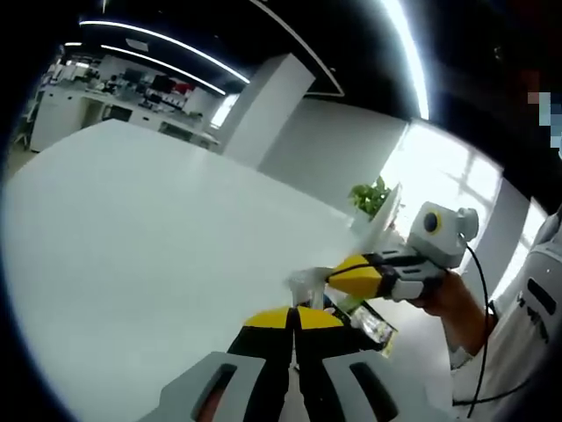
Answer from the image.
> Looking at this photo, what's the depth of the point at (242, 98)? Answer in m.
2.39
> I need to know: is the point at (248, 68) over 1.2 metres from the camera?
Yes.
> Is the point at (211, 113) in excess of 2 metres from the lens?
Yes.
